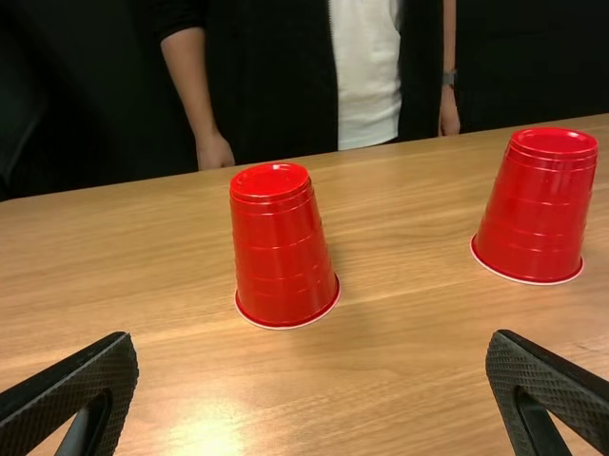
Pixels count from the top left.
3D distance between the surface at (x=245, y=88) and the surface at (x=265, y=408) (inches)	19.7
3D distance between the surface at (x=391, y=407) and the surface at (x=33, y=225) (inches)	19.9
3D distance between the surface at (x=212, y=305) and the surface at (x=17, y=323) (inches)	7.1
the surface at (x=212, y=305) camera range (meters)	0.333
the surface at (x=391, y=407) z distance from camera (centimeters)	23.8
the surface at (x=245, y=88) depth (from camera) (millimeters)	599
